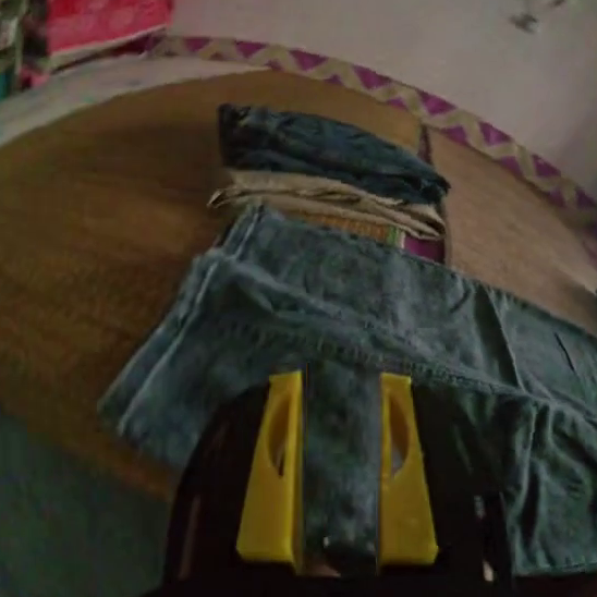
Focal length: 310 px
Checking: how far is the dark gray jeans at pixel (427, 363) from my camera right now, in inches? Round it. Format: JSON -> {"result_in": 12}
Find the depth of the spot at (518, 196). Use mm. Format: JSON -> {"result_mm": 1075}
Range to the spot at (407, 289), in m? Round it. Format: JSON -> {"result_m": 0.40}
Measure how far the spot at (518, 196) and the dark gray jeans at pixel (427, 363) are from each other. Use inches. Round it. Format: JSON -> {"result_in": 48}
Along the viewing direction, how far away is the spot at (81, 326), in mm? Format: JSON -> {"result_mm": 255}
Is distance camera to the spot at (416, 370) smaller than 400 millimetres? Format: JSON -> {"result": true}
